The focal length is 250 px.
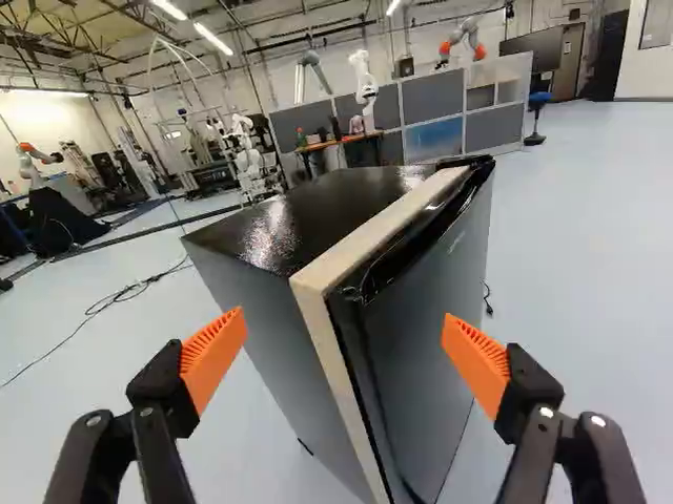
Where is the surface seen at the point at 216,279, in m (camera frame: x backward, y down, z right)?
(-0.432, 0.029, -0.226)

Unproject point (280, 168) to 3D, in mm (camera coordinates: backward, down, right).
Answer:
(-3139, -1186, -841)

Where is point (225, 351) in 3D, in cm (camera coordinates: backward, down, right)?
(-15.1, 5.3, -7.3)

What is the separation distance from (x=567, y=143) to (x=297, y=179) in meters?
3.877

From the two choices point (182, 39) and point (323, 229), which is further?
point (182, 39)

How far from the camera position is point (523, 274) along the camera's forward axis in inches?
54.95

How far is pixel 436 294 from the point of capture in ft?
1.172

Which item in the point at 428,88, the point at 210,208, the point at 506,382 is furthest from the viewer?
the point at 210,208

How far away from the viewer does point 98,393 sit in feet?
3.966

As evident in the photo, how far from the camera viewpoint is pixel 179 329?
154.2cm

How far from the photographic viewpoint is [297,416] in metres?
0.620

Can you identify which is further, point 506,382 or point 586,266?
point 586,266

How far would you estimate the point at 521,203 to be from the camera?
2.199m

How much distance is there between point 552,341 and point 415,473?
897 millimetres

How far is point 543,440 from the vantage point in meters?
0.092

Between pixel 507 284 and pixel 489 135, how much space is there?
10.659 feet

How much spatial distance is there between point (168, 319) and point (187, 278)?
0.575m

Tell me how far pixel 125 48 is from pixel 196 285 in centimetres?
666.6

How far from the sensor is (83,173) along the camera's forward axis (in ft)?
17.246

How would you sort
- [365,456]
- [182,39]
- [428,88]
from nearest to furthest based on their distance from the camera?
[365,456] < [428,88] < [182,39]

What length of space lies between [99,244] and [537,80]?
10040 millimetres

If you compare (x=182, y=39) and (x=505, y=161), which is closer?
(x=505, y=161)

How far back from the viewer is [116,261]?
2920 millimetres
